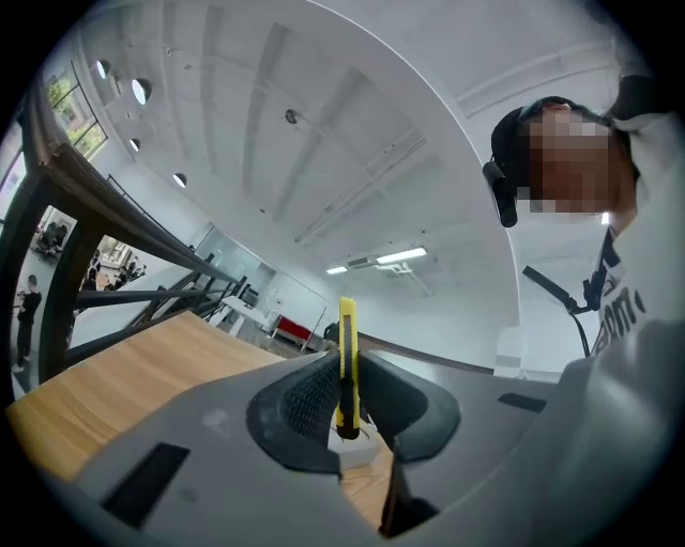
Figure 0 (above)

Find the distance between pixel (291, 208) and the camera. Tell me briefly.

Roughly 4.01m.

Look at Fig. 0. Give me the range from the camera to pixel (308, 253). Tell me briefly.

Pixel (308, 253) sits about 5.41m away.

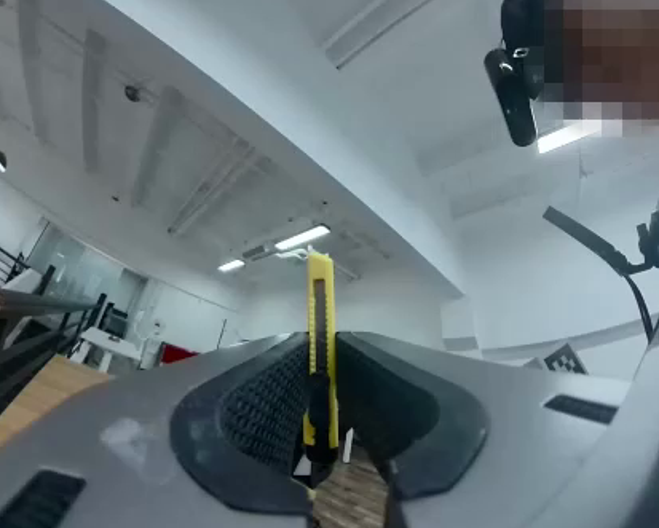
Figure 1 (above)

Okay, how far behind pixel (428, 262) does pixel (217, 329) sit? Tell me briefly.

by 3.39m

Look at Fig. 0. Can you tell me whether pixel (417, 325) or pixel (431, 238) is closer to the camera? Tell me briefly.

Pixel (431, 238) is closer.

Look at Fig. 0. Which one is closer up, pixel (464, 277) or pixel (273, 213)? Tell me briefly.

Pixel (464, 277) is nearer.

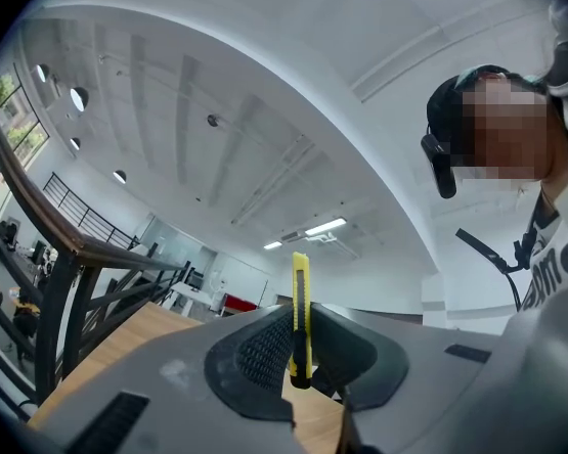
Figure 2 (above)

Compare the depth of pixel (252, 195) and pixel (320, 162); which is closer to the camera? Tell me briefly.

Should be pixel (320, 162).

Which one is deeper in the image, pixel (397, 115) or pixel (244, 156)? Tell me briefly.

My answer is pixel (244, 156).

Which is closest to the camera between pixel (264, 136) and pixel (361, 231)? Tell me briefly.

Pixel (264, 136).

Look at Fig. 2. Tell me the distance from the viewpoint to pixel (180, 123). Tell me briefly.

Roughly 2.67m.

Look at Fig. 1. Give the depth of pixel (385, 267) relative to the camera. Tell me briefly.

Maybe 3.88m.

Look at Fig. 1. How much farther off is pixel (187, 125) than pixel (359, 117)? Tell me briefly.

Around 1.05m deeper.

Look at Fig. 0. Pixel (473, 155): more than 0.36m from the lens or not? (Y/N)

Y

